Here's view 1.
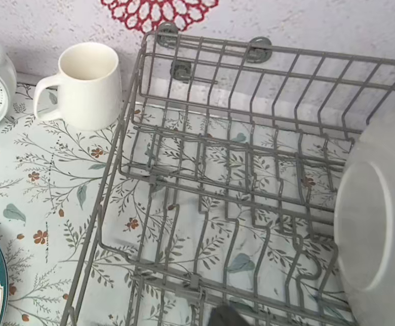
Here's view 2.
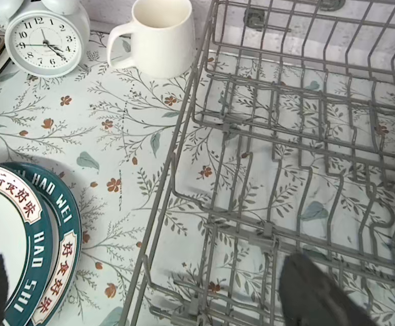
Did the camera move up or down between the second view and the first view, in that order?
Up.
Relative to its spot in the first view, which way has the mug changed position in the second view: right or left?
Right.
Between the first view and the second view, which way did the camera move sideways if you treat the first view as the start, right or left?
Left.
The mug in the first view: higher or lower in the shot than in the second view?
Lower.
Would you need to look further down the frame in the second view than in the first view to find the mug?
No.
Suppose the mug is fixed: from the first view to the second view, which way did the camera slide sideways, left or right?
Left.
